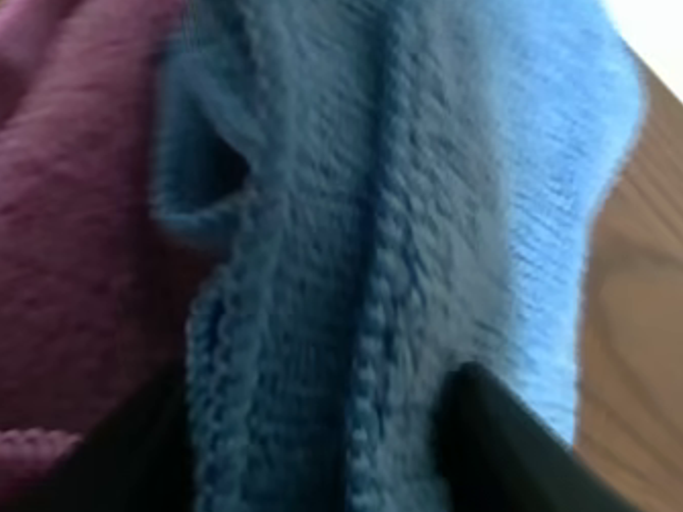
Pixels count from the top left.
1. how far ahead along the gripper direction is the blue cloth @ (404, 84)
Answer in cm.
0.9
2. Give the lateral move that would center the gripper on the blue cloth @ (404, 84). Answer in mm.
right by 12
